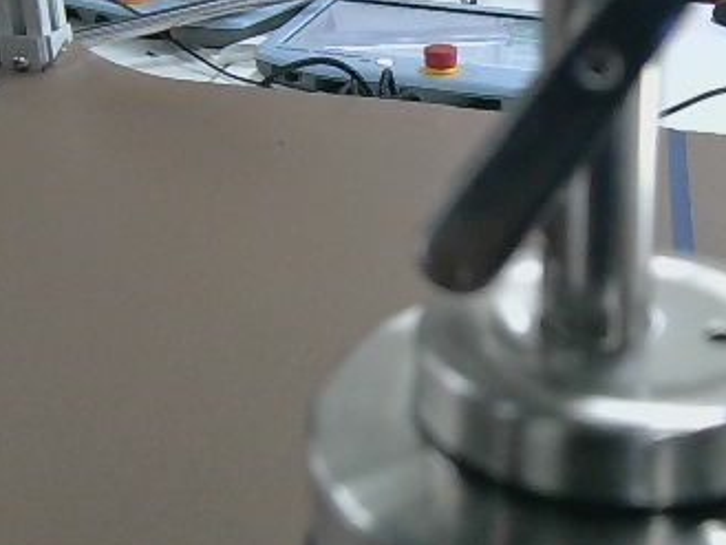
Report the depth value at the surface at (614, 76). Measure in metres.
0.120 m
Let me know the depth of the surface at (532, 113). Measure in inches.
4.9 in
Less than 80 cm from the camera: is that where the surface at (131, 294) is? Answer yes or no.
yes
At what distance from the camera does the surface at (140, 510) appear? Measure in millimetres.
319 mm
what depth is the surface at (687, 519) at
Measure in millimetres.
124 mm
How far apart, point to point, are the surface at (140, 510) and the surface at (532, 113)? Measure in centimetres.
23.2 cm
